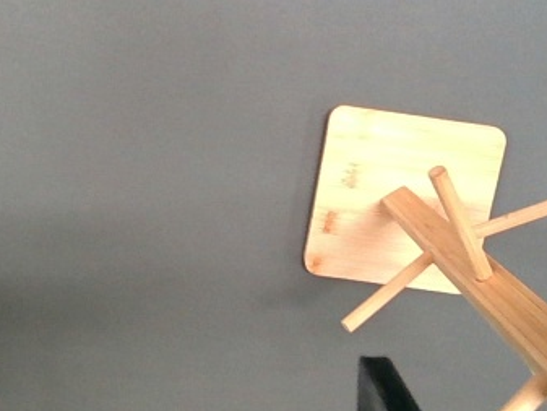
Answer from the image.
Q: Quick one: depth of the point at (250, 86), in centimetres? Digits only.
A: 56.8
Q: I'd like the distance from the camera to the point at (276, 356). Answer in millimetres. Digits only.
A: 637
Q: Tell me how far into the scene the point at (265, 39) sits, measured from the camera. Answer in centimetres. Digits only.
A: 55.8
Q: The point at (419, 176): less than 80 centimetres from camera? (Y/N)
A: Y.
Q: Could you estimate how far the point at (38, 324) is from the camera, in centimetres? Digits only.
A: 60.9
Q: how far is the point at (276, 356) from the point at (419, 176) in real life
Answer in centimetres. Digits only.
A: 22.4
